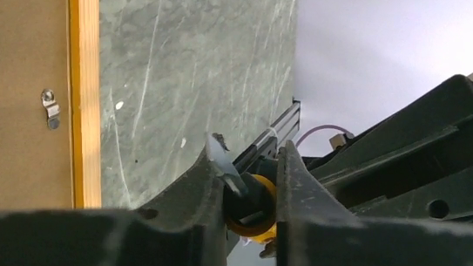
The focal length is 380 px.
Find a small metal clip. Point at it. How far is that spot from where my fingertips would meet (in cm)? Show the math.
Where the fingertips would meet: pixel (258, 144), depth ≈ 14.9 cm
Small metal clip: pixel (50, 104), depth ≈ 20.6 cm
Forward = object depth - fingertip depth = 20.6 - 14.9 = 5.7 cm
Right of the fingertips ≈ -11.7 cm
Down from the fingertips ≈ -1.5 cm
Straight-line distance = √(forward² + right² + down²) = √(5.7² + (-11.7)² + (-1.5)²) = 13.1 cm
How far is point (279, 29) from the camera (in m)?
0.630
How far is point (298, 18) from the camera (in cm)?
73.9
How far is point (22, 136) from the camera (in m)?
0.193
